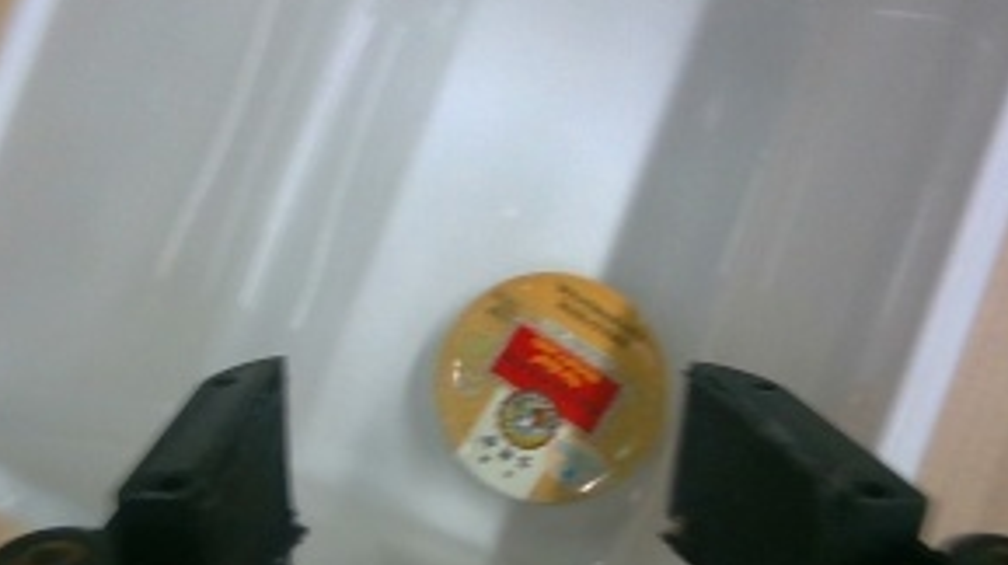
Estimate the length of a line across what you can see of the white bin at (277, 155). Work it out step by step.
Physical size ≈ 19.2 cm
Edge pixels: (1, 56), (936, 405)
Apparent size = sqrt((936 - 1)^2 + (405 - 56)^2) = 998 px
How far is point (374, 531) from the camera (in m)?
0.250
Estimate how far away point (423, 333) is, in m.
0.263
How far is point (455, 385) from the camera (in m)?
0.243
